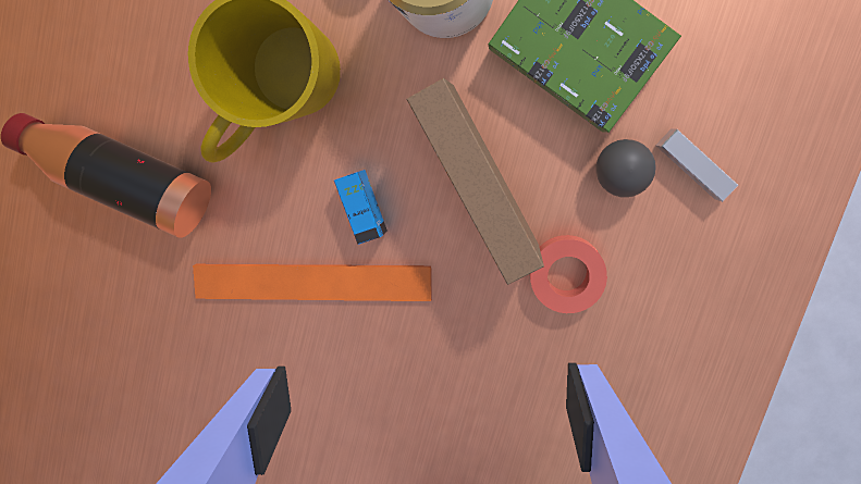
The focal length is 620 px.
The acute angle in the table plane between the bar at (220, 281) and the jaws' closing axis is 0°.
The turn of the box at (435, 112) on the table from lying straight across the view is 61°.
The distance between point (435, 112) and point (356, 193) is 10.3 cm.
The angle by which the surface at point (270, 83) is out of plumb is 90°.
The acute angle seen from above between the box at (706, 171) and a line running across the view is 41°.
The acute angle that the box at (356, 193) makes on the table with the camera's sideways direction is 70°.
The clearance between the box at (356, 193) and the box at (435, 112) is 6.6 cm.
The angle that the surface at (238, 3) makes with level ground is 84°.
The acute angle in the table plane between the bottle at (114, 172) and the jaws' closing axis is 25°.
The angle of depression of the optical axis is 77°.
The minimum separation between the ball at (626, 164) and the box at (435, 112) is 6.2 cm.
